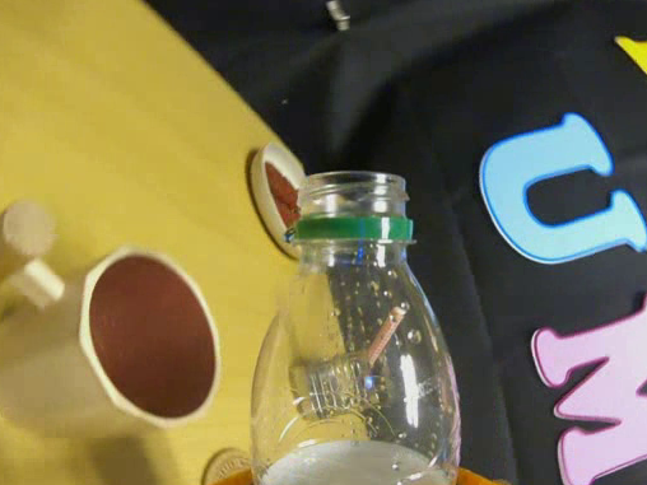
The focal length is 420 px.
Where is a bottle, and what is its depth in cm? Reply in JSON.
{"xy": [353, 429], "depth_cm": 9.4}
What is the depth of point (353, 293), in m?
0.099
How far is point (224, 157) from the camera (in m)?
0.505
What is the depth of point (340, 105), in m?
0.878
